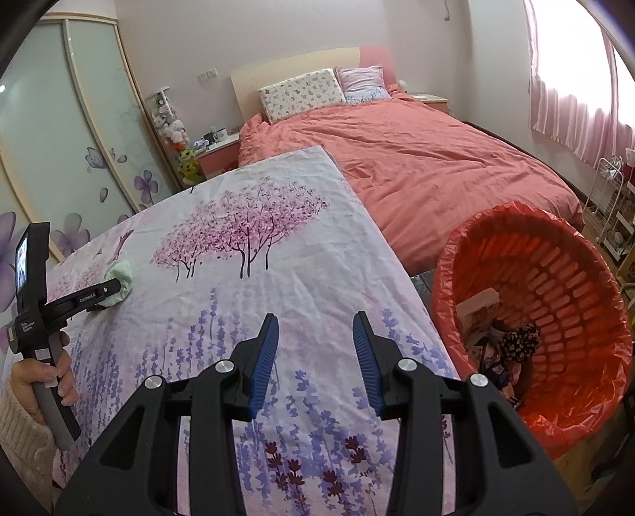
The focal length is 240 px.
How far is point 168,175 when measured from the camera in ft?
6.366

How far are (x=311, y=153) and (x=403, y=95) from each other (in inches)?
75.98

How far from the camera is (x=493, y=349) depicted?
12.39 inches

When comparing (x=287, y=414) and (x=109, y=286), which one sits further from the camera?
(x=109, y=286)

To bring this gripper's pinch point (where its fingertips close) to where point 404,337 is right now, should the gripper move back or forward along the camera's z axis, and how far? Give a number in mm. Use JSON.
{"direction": "forward", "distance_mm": 28}

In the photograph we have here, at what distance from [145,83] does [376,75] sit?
2.126 metres

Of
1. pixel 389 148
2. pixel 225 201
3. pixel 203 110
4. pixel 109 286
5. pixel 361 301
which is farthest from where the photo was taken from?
pixel 203 110

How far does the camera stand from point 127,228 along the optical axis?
40.7 cm

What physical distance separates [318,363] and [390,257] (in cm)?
11.1

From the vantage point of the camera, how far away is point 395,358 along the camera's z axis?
0.082 meters

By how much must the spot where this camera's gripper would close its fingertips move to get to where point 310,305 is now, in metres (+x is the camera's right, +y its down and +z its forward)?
(-0.007, 0.001, 0.066)

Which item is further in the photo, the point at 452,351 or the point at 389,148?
the point at 389,148

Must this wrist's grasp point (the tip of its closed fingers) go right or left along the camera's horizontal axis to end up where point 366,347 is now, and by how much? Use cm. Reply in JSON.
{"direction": "right", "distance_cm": 1.9}

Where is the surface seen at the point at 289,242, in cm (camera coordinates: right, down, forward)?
(-2.9, -1.7, 25.4)

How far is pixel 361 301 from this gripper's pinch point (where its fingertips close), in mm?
66

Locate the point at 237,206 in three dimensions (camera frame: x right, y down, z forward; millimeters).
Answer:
(-117, -76, 336)

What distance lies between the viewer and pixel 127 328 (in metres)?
0.215

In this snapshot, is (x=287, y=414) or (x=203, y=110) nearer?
(x=287, y=414)

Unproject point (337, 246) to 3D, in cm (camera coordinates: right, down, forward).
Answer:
(1.9, -1.2, 23.5)

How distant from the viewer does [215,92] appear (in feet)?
5.456

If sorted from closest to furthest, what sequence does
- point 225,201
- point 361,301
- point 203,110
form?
point 361,301
point 225,201
point 203,110

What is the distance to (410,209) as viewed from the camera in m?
0.641

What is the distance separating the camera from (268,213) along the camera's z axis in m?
0.303

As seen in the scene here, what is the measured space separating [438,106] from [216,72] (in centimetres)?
206.1

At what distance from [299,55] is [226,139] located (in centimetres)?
98.9

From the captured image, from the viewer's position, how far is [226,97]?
1.726 metres

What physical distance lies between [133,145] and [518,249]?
2.266 metres
